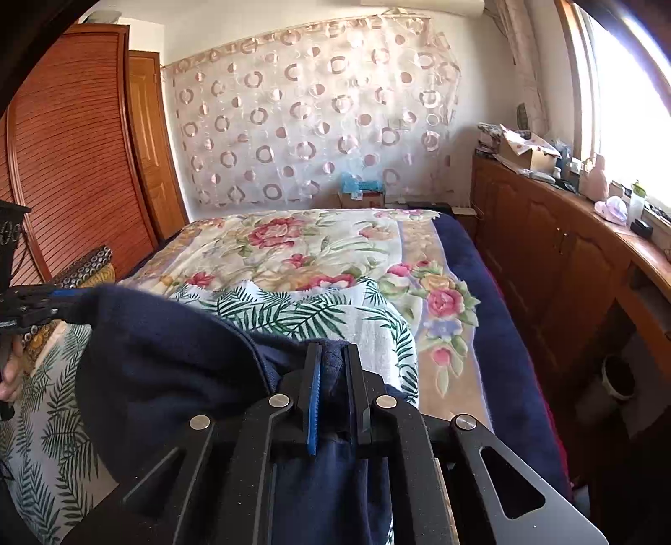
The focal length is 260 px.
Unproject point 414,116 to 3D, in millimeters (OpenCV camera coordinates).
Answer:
(550, -1160, 1431)

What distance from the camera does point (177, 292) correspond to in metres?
0.746

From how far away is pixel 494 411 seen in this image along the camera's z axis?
39.0 centimetres

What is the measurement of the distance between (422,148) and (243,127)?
4.283 feet

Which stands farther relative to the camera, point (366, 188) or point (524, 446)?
point (366, 188)

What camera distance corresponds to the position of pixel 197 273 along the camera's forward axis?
2.872ft

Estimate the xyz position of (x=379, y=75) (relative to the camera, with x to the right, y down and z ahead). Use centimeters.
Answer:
(31.1, -141.6, 129.3)

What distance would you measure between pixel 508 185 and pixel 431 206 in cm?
63.7

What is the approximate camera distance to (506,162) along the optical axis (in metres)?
1.118

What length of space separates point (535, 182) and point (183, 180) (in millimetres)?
2510

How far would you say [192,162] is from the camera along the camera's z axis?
1.753 meters

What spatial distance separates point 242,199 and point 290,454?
2147mm

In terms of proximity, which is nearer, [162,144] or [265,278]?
[265,278]

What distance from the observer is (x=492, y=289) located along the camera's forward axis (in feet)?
2.280

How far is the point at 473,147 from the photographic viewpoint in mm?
1485

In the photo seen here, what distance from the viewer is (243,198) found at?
6.338ft

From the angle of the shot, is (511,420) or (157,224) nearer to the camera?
(511,420)
